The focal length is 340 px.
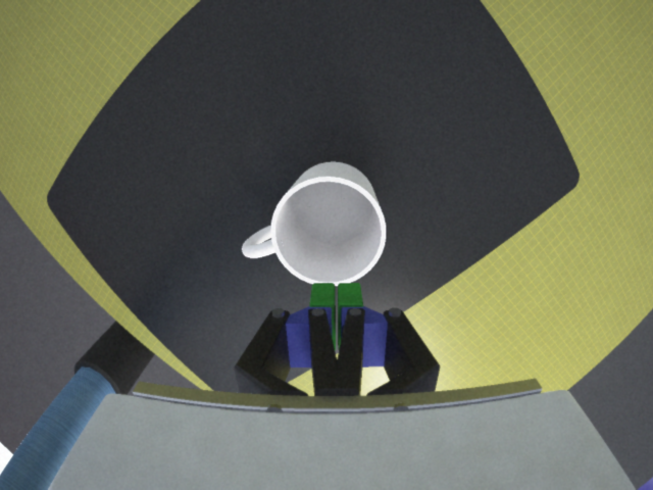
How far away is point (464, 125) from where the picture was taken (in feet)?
0.911

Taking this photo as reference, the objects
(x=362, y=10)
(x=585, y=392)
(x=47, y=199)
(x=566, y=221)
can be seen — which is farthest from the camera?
(x=585, y=392)

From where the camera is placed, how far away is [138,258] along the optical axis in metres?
0.343

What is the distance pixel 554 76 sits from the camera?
9.90 inches

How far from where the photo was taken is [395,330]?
0.117m

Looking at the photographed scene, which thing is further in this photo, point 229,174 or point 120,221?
point 120,221

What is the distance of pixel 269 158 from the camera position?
0.983 feet

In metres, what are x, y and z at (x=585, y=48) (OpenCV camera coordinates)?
(0.256, -0.200, 0.236)

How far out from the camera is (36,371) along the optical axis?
4.949 feet

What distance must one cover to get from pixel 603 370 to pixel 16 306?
10.282 feet

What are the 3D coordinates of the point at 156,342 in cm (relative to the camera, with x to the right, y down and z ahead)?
(-21.3, 12.0, 38.2)

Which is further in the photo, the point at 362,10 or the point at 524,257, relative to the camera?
the point at 524,257

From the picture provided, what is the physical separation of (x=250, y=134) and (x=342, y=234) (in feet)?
0.407

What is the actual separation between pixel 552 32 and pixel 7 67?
0.633 m

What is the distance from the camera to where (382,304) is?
1.129ft

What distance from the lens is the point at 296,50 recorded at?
0.868 feet

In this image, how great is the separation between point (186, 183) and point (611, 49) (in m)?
0.463
